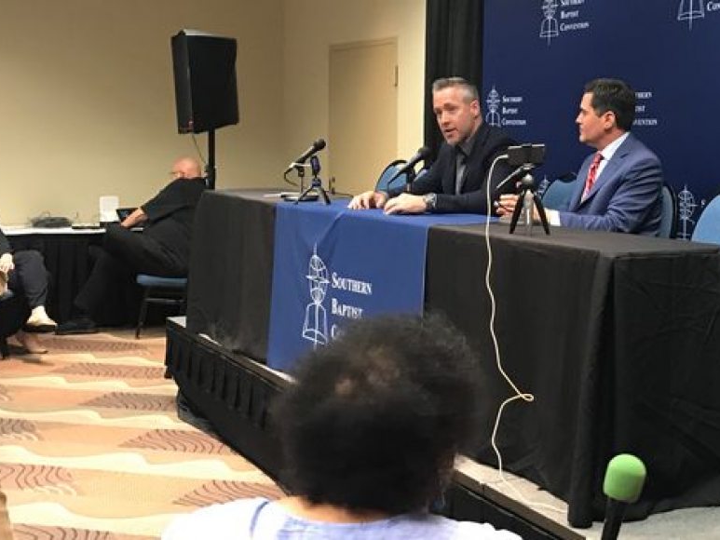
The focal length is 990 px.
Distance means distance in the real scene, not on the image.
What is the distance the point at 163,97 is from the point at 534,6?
11.8 ft

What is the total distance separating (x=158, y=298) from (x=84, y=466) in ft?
9.05

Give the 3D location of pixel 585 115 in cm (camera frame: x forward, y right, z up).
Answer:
(389, 88, 60)

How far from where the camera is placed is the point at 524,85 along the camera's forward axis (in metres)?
5.68

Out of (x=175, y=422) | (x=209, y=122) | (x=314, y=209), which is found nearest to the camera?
(x=314, y=209)

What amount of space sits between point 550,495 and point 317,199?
1874 millimetres

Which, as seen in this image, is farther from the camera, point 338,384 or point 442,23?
point 442,23

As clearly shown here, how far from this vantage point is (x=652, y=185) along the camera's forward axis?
361 cm

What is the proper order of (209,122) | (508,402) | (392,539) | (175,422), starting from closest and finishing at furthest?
(392,539) < (508,402) < (175,422) < (209,122)

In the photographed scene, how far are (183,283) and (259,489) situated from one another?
2898 millimetres

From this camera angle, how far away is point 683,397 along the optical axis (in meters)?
2.56

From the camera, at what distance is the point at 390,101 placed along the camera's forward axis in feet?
23.5

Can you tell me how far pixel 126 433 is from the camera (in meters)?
4.55

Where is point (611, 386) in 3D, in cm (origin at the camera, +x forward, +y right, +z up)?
(246, 62, -29)

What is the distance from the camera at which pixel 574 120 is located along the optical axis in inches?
208

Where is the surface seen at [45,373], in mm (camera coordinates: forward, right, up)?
(5689, -1834, -605)

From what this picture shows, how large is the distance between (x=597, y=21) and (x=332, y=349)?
4.40 meters

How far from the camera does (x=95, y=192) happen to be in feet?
25.6

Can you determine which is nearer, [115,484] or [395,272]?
[395,272]

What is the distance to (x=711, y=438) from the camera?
2630mm

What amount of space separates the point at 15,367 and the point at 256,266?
7.82 ft

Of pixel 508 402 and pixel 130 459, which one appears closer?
pixel 508 402

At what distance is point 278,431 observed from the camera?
107cm
